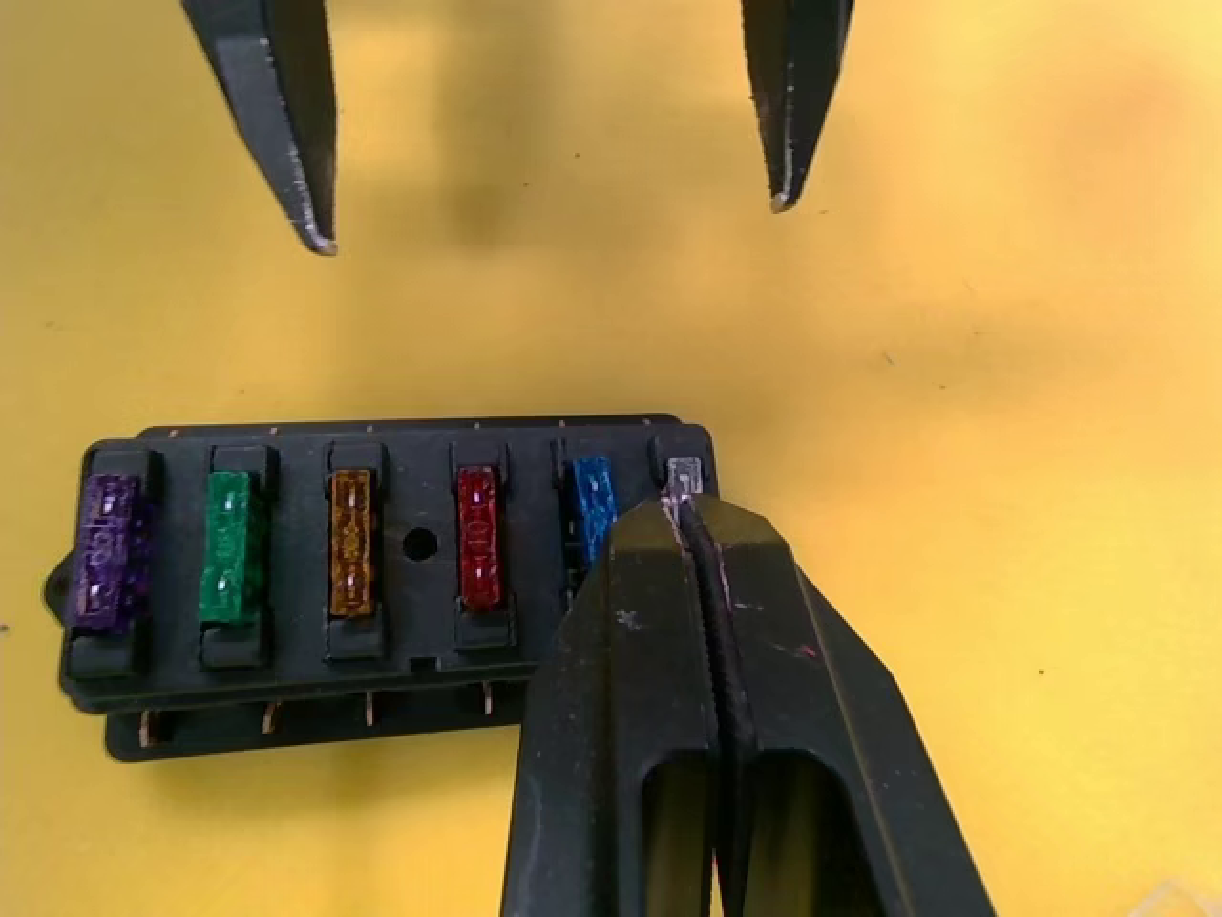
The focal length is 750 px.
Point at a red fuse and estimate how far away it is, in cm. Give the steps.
Position in the image: (478, 482)
Opposite edges: (477, 467), (481, 610)
Span in the image = √((481 - 477)² + (610 - 467)²) = 143 px
Real span ≈ 2.2 cm
Depth = focal length · real span / span in the image = 750 · 2.2 / 143 = 11.5 cm
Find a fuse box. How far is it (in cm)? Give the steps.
Position in the image: (291, 583)
Opposite edges: (374, 422), (393, 735)
Span in the image = √((393 - 374)² + (735 - 422)²) = 314 px
Real span ≈ 4.9 cm
Depth = focal length · real span / span in the image = 750 · 4.9 / 314 = 11.7 cm
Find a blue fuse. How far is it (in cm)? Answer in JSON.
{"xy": [596, 511], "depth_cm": 11.3}
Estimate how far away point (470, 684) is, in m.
0.116
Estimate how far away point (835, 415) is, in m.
0.150
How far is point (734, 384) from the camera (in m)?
0.148
